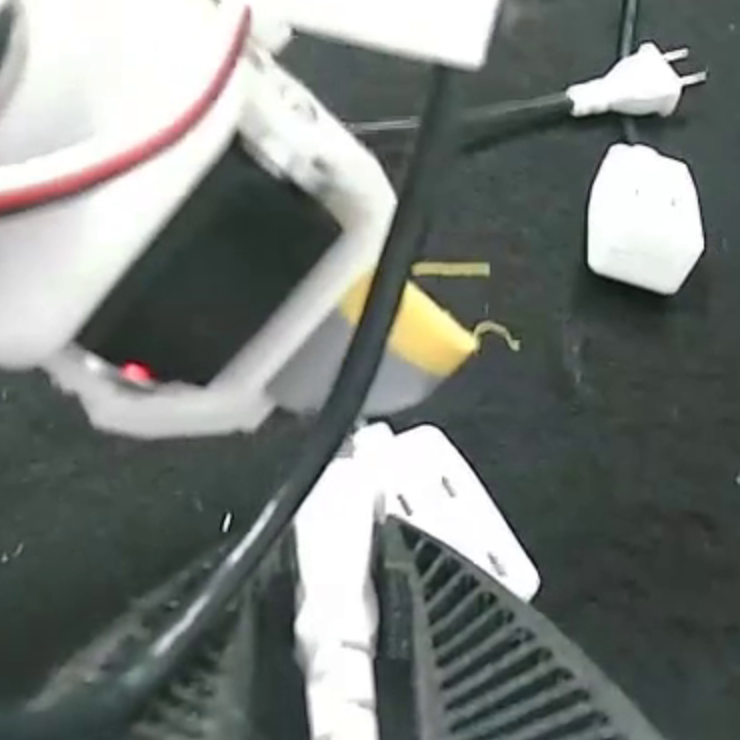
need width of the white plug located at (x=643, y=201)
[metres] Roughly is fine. 0.03
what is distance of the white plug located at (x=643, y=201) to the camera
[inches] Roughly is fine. 10
